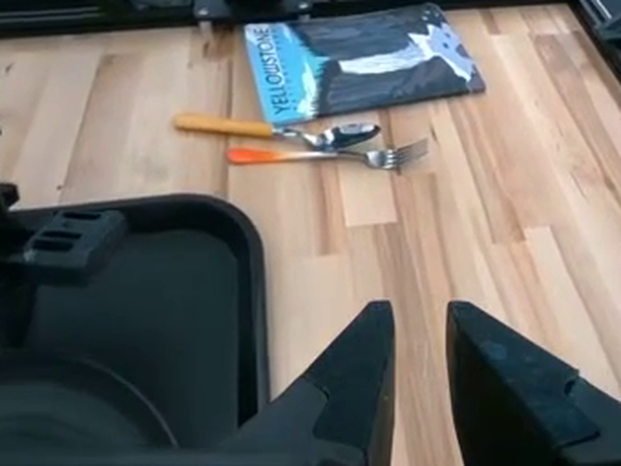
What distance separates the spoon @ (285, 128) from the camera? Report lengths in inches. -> 21.5 inches.
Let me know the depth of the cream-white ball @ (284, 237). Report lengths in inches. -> I can't spot any cream-white ball.
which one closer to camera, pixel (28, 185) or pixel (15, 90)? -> Pixel (28, 185).
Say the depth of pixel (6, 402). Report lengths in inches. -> 15.6 inches.
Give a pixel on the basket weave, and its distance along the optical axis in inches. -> I don't see any basket weave in this image.
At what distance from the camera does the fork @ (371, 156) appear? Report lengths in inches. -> 20.5 inches.
